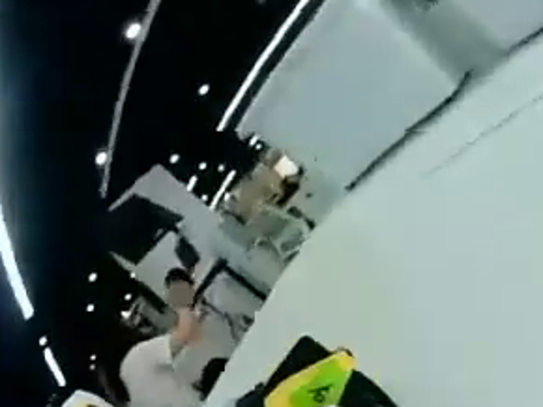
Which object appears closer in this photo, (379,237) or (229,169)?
(379,237)

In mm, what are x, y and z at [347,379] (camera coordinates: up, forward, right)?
(-77, 159, 32)

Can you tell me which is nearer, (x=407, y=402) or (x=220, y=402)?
(x=407, y=402)

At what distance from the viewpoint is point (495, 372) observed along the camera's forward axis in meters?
0.12

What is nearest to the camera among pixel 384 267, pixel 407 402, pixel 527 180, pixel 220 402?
pixel 407 402

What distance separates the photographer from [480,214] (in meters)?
0.23

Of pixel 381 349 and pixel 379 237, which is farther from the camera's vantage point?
pixel 379 237

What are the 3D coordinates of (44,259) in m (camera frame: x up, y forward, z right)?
(-0.497, 4.108, -2.738)

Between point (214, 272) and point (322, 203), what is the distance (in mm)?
1284

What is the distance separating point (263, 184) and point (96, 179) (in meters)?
1.96

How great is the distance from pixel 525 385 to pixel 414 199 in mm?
292

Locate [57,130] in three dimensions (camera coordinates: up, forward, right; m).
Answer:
(0.756, 3.253, -2.010)

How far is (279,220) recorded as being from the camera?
3279 mm

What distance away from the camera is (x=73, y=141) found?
356.2 cm

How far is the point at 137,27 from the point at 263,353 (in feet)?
10.80

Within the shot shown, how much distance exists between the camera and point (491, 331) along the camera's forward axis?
0.14 meters

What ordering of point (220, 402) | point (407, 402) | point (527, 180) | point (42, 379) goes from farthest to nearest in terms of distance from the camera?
point (42, 379) > point (220, 402) > point (527, 180) > point (407, 402)

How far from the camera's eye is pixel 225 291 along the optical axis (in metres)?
2.25

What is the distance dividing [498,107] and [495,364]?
0.34 metres

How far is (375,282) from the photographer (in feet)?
1.00

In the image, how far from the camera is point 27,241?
12.040 feet

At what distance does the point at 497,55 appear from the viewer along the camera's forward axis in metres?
0.61

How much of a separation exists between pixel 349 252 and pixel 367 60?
0.37 metres
